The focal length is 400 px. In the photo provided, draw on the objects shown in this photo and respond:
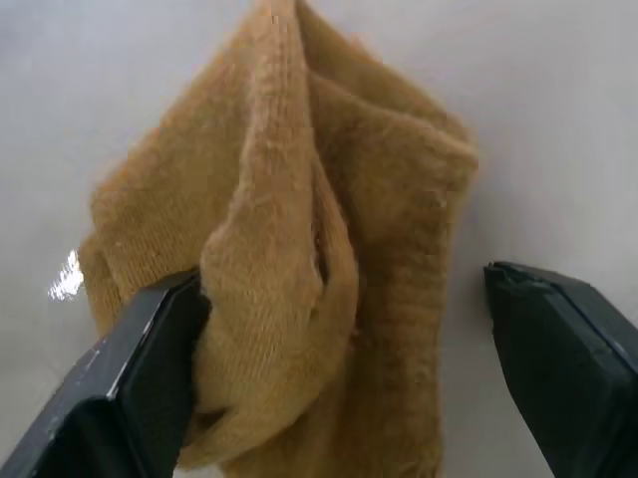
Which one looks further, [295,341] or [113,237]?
[113,237]

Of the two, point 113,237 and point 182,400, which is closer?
point 182,400

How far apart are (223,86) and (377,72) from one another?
1.39 inches

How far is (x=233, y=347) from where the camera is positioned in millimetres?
70

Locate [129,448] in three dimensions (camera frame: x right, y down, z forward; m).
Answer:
(-0.028, 0.032, 0.059)

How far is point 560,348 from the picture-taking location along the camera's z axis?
6.7 cm

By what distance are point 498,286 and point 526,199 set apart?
0.029 meters

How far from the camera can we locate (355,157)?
8.5 centimetres

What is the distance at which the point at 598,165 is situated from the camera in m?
0.100

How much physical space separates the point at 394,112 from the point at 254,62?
33 millimetres

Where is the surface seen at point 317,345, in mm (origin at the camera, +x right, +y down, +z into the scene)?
(1, 20, 74)

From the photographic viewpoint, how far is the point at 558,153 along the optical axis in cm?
10.2

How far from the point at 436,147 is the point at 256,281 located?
47mm

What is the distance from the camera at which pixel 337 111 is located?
0.084 m

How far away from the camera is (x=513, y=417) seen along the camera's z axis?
0.276 feet

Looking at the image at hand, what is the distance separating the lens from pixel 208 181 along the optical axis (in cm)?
8.9

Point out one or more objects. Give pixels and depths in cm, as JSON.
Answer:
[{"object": "sock", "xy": [298, 249], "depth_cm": 6.9}]
